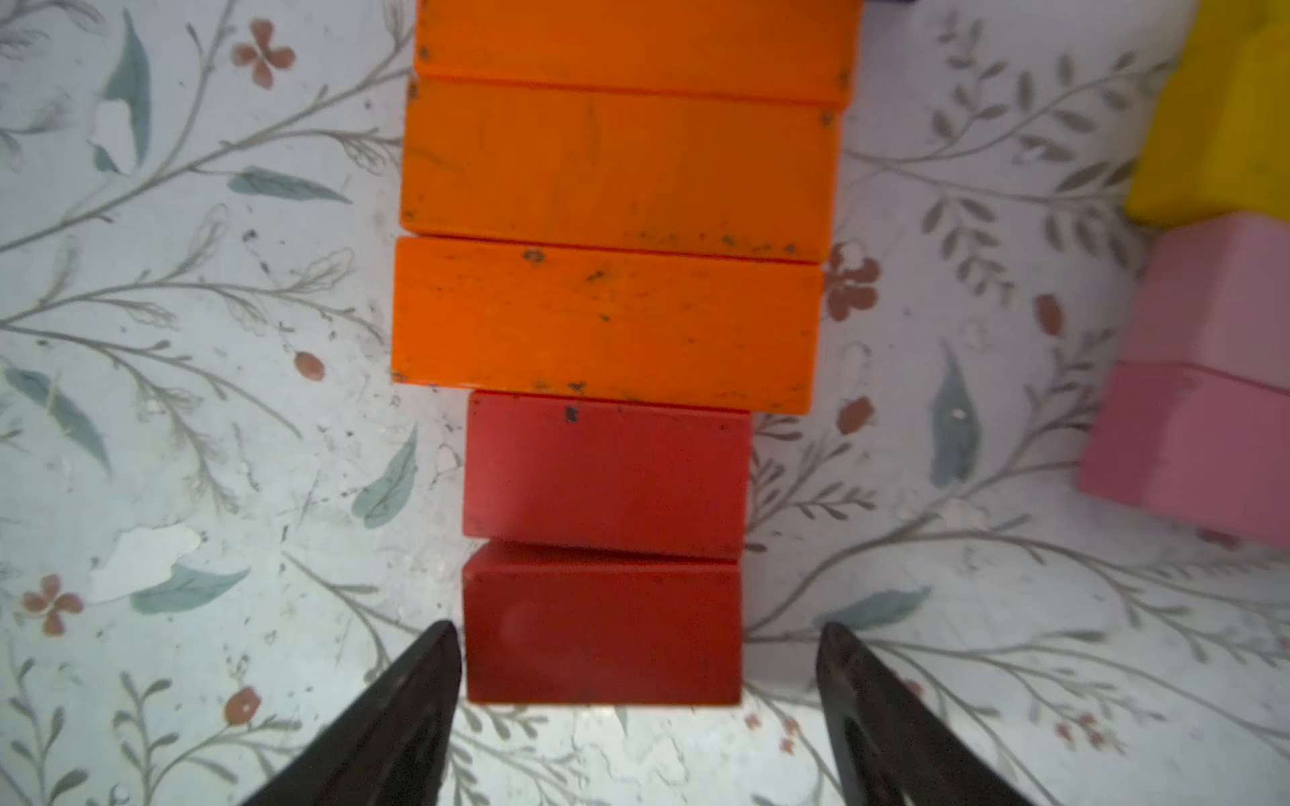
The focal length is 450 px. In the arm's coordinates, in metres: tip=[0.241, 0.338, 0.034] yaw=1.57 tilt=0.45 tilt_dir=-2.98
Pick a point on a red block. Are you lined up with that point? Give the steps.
Red block: pixel (584, 474)
Spot straight below the gripper: (642, 652)
Gap right in the image ≈ -0.013 m
Gap up in the image ≈ 0.035 m
Image right, in the arm's axes = (cos(yaw), sin(yaw)) = (cos(1.57), sin(1.57)) = (0.001, 1.000)
Image up, in the arm's axes = (-sin(yaw), cos(yaw)) = (-1.000, 0.001)
Move = gap right × image right + gap up × image up = -0.013 × (0.001, 1.000) + 0.035 × (-1.000, 0.001) = (-0.035, -0.013) m
Goal = tip + move = (0.241, 0.338) + (-0.035, -0.013) = (0.206, 0.325) m
Length of the move = √((-0.035)² + (-0.013)²) = 0.037 m
Lined up (within 0.02 m)? 0.037 ≥ 0.02, so no
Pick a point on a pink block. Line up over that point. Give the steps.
Pink block: pixel (1166, 429)
Spot straight below the gripper: (642, 652)
Gap right in the image ≈ 0.106 m
Gap up in the image ≈ 0.045 m
Image right, in the arm's axes = (cos(yaw), sin(yaw)) = (cos(1.57), sin(1.57)) = (0.001, 1.000)
Image up, in the arm's axes = (-sin(yaw), cos(yaw)) = (-1.000, 0.001)
Move = gap right × image right + gap up × image up = 0.106 × (0.001, 1.000) + 0.045 × (-1.000, 0.001) = (-0.045, 0.106) m
Goal = tip + move = (0.241, 0.338) + (-0.045, 0.106) = (0.196, 0.444) m
Length of the move = √((-0.045)² + 0.106²) = 0.115 m
Lined up to begin with (within 0.02 m)? 0.115 ≥ 0.02, so no
